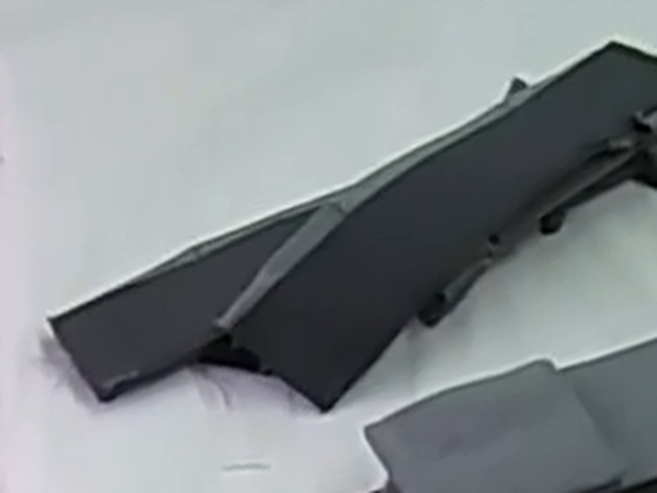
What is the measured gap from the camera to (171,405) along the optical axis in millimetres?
439

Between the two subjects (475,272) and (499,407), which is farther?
(475,272)

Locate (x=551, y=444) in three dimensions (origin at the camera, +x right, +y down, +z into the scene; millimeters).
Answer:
(55, 49, 369)

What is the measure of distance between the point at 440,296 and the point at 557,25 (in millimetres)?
212

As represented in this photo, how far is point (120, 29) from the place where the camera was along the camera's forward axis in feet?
1.988

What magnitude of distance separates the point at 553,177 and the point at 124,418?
0.502 ft

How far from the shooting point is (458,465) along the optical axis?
14.61 inches

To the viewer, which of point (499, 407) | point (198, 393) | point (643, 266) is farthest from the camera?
point (643, 266)

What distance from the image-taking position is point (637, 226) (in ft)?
1.625

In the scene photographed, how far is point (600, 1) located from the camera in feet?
2.068

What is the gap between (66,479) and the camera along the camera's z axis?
0.425m

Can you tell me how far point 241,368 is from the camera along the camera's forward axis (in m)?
0.446

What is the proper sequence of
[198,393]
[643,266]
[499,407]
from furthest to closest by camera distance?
[643,266]
[198,393]
[499,407]

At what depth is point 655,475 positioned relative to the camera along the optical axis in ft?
1.219

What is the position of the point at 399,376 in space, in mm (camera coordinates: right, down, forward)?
(21, 38, 440)

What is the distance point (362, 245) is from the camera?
1.482ft

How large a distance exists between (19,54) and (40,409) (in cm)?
20.7

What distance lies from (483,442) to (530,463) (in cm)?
1.3

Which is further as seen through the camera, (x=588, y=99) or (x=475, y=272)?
(x=588, y=99)

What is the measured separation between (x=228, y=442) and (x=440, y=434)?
0.075 metres

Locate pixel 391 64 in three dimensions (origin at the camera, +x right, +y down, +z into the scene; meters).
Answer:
(0.025, -0.073, 0.595)

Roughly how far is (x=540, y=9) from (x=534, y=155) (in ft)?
0.538
